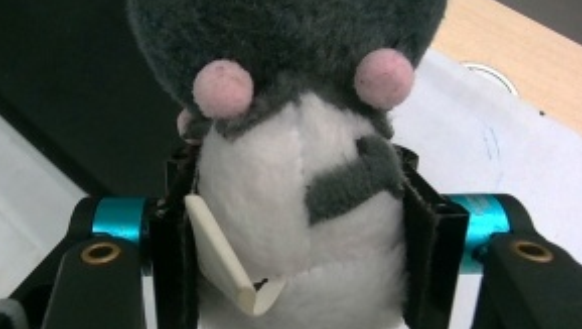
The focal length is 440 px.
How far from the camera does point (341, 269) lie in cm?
8.5

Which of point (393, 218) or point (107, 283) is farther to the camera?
point (393, 218)

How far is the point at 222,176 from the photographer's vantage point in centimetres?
7.7

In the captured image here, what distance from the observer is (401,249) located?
0.301ft

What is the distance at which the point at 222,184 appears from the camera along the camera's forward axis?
7.7cm

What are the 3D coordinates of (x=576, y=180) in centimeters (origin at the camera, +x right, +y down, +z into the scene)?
(15.4, 0.9, 25.5)

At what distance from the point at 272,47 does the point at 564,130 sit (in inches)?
9.89

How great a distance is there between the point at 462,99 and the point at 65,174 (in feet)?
0.764

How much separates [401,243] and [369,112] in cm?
2.8

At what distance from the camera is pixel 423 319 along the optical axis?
89 mm

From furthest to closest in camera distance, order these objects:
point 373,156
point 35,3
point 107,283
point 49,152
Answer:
point 35,3 → point 49,152 → point 373,156 → point 107,283

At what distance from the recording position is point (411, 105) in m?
0.268

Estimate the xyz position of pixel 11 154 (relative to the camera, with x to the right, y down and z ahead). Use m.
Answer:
(-0.161, -0.006, 0.235)

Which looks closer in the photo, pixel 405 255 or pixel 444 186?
pixel 405 255

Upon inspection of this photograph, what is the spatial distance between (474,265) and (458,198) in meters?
0.013

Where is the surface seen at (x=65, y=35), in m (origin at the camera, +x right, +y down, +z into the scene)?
(-0.147, -0.084, 0.269)

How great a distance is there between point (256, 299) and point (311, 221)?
0.017m

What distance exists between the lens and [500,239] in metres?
0.080

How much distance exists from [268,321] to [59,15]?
277 mm

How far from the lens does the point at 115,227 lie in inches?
3.09

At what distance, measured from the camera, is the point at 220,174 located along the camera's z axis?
0.077 m

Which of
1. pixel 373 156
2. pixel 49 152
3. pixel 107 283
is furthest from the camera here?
pixel 49 152

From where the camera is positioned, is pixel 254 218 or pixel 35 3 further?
pixel 35 3
